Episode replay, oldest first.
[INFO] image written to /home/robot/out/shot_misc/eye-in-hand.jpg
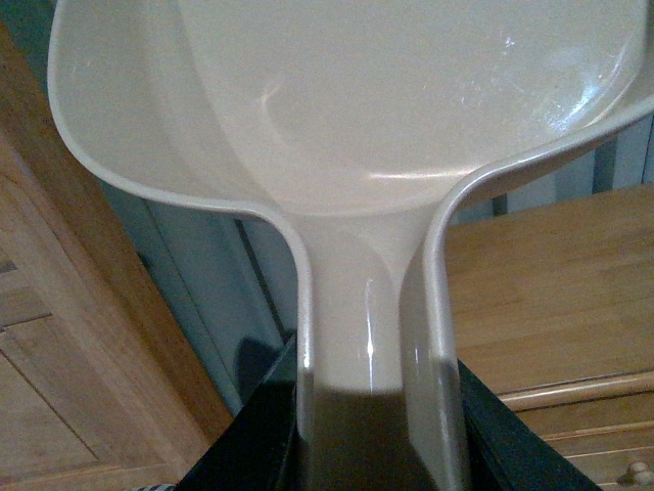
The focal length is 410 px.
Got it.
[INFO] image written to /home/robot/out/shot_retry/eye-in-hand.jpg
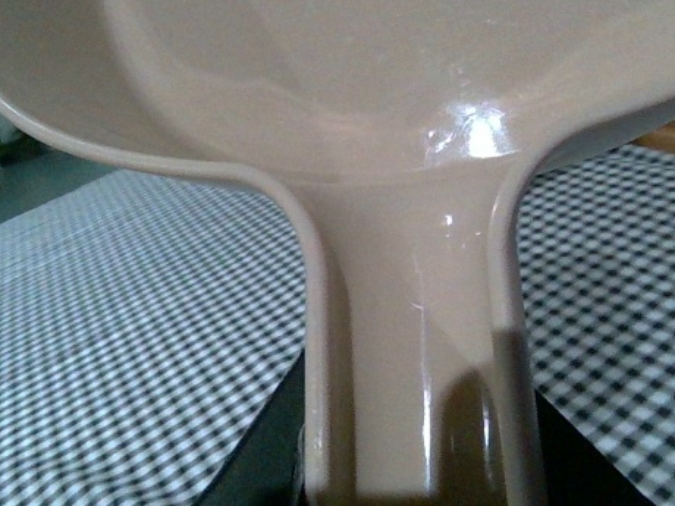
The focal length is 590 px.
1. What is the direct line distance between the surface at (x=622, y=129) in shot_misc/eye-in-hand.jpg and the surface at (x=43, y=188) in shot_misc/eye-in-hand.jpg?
approximately 35 centimeters
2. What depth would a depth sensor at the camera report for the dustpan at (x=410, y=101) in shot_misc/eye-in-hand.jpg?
approximately 16 centimeters
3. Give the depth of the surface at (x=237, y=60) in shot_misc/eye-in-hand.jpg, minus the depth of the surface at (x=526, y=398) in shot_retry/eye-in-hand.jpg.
11 centimeters
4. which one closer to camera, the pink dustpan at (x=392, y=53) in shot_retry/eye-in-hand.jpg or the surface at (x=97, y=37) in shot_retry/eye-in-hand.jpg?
the pink dustpan at (x=392, y=53) in shot_retry/eye-in-hand.jpg
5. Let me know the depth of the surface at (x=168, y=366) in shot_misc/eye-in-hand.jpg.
approximately 40 centimeters
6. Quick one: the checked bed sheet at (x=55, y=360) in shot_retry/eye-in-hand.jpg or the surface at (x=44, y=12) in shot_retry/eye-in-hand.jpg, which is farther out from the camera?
the checked bed sheet at (x=55, y=360) in shot_retry/eye-in-hand.jpg
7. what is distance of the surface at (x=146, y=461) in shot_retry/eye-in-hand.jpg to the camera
approximately 55 centimeters
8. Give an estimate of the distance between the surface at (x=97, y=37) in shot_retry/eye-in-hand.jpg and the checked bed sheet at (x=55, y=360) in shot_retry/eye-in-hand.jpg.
approximately 66 centimeters
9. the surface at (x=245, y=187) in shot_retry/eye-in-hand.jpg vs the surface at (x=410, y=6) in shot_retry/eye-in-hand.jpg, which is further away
the surface at (x=410, y=6) in shot_retry/eye-in-hand.jpg
